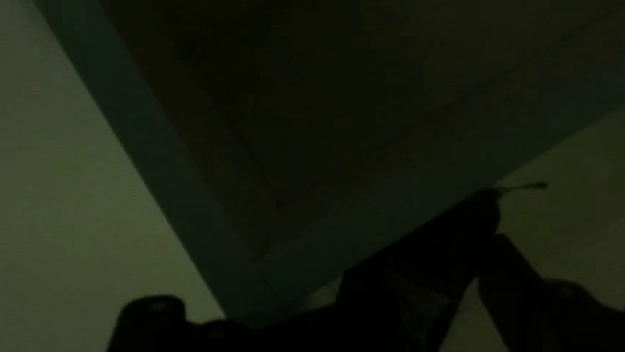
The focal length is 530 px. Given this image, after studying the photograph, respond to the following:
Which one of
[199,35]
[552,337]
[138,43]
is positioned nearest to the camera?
[552,337]

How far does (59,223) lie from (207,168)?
413mm

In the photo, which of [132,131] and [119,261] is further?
[119,261]

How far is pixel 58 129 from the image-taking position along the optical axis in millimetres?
475

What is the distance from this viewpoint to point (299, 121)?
51.8 centimetres

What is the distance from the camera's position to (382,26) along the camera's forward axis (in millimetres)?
525

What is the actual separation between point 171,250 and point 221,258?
0.420m

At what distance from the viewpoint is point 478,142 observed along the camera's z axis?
140 mm

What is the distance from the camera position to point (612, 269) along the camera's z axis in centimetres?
52.7

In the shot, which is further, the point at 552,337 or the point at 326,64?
the point at 326,64

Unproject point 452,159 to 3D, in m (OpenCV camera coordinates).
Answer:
(0.037, -0.004, 0.140)

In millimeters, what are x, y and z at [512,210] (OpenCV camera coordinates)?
(204, 35, 534)

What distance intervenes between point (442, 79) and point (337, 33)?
0.112 m

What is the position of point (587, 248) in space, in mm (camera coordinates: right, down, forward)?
(280, 74, 530)

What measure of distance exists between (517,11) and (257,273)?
490 mm

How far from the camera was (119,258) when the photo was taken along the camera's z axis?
52.4 centimetres

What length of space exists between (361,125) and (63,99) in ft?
0.872

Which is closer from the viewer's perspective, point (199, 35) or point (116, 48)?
point (116, 48)

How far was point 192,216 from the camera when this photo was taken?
13.0 centimetres

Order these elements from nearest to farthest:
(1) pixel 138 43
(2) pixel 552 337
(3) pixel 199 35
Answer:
(2) pixel 552 337, (1) pixel 138 43, (3) pixel 199 35

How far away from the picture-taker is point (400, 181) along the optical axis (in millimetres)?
140

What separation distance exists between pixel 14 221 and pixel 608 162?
0.579 metres

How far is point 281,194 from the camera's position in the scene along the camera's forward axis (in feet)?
1.687
